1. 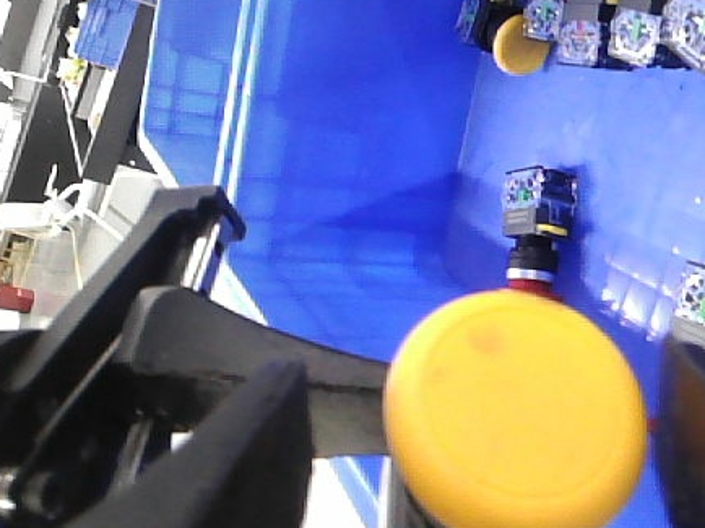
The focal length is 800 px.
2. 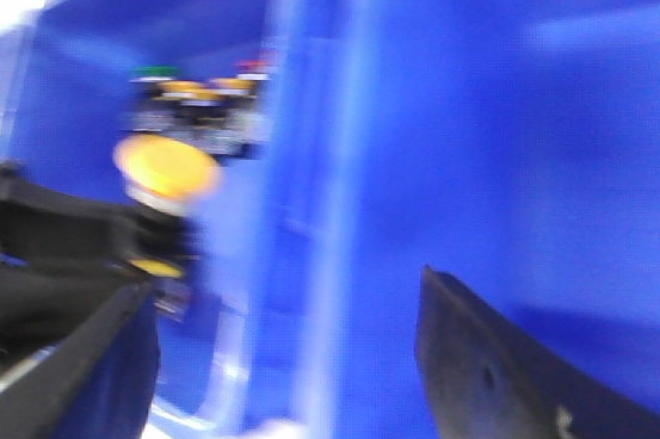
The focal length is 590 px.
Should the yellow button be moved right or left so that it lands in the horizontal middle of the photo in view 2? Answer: Right
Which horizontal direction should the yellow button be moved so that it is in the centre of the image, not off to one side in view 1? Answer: Left
